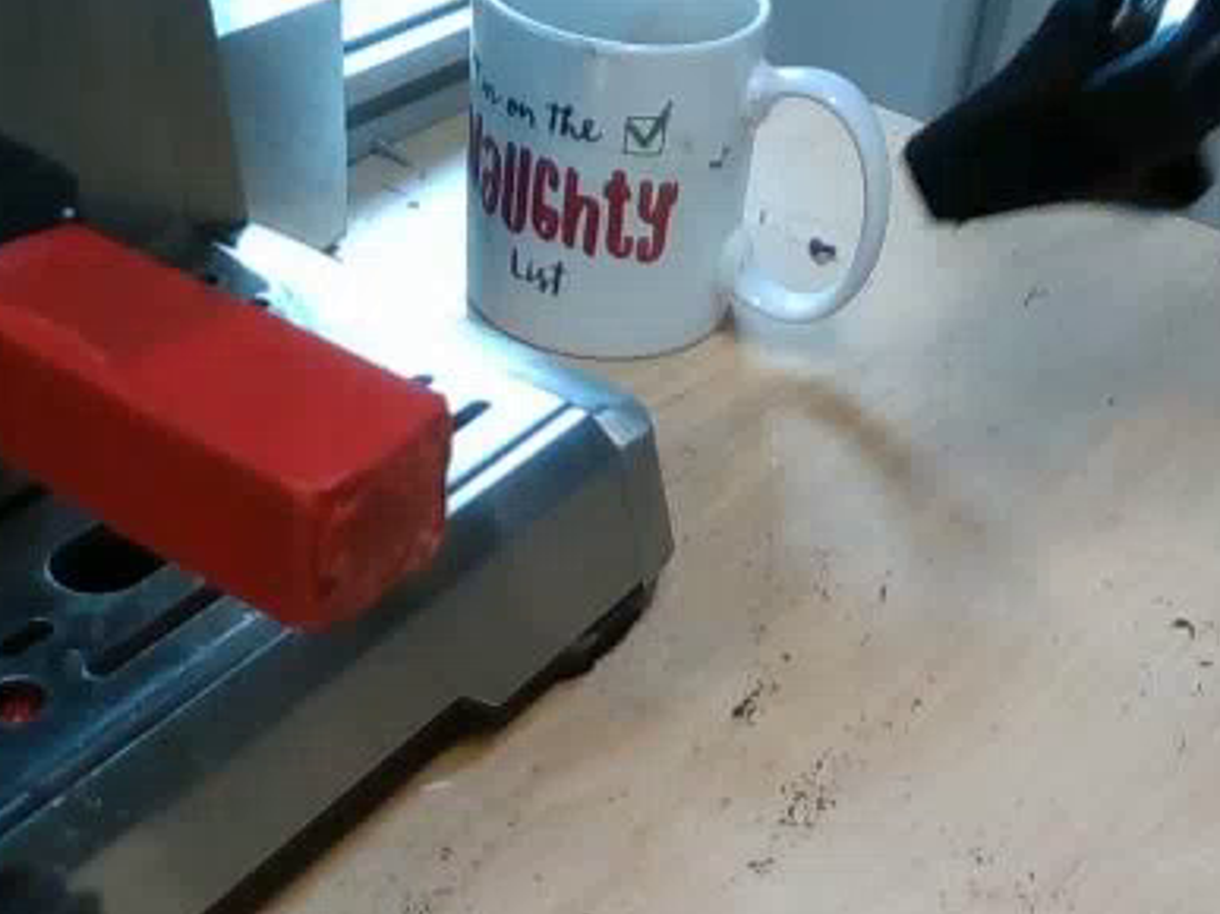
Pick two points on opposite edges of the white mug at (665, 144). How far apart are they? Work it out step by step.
Actual size ≈ 11.4 cm
Edges: (471, 144), (884, 144)
Size in the image = 884 - 471 = 413 px
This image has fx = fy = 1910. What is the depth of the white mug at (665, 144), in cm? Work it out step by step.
Distance from the camera = focal length × actual size / size in the image = 1910 × 11.4 / 413 = 52.7 cm
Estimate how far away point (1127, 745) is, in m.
0.439
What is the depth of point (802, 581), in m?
0.474
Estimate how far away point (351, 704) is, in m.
0.363
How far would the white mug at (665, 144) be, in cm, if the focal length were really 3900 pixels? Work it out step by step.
Distance from the camera = focal length × actual size / size in the image = 3900 × 11.4 / 413 = 107.7 cm
